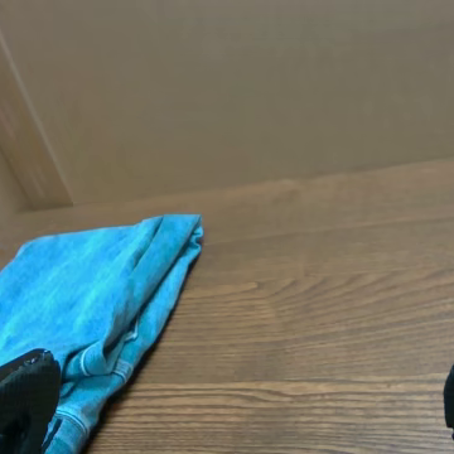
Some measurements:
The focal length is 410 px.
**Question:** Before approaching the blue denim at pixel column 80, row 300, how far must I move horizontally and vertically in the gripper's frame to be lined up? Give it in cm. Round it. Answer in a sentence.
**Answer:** To line the gripper up with the blue denim at pixel column 80, row 300 in its own frame, it should move 16 centimetres to the left and 15 centimetres down.

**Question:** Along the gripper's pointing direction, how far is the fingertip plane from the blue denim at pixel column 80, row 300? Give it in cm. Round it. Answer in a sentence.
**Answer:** Measured along the approach axis, the fingertips are short of the blue denim at pixel column 80, row 300 by 24 centimetres.

